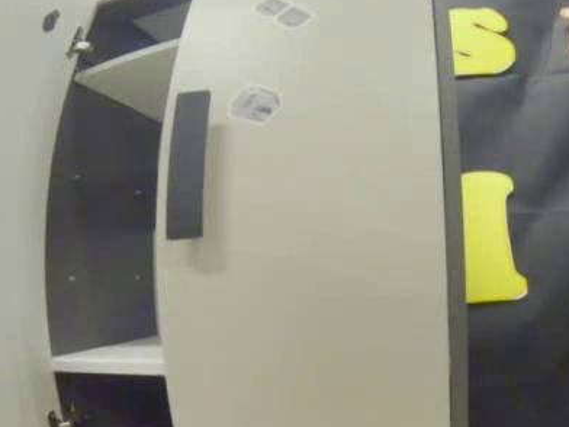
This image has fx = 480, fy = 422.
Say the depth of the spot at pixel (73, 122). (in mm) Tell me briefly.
Estimated at 598 mm.
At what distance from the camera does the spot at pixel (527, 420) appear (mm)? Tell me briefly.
It's about 716 mm away.
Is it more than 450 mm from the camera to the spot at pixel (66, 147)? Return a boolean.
true
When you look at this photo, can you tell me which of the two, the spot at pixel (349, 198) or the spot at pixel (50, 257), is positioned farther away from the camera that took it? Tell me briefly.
The spot at pixel (50, 257), by depth.
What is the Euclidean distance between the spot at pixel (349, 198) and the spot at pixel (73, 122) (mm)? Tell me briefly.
I'd say 431 mm.
